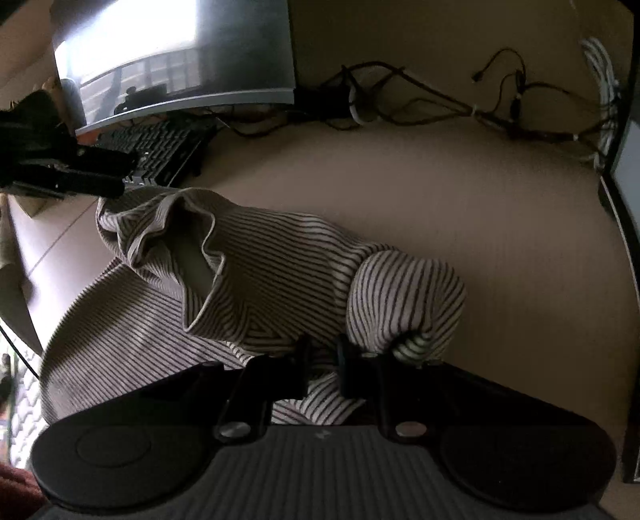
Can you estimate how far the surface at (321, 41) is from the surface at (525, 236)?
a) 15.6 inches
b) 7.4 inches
a) 15.6 inches
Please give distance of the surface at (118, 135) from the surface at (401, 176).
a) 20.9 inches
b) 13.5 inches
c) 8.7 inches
a) 20.9 inches
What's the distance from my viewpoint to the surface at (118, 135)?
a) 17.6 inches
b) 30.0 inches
a) 17.6 inches
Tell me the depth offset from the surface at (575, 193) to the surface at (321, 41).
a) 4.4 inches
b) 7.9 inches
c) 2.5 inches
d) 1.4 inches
a) 4.4 inches
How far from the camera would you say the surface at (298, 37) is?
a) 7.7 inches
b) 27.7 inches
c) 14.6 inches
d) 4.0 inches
c) 14.6 inches
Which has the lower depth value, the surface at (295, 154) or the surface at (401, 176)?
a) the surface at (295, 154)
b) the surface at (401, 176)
b) the surface at (401, 176)
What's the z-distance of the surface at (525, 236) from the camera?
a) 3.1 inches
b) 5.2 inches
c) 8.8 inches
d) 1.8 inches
c) 8.8 inches
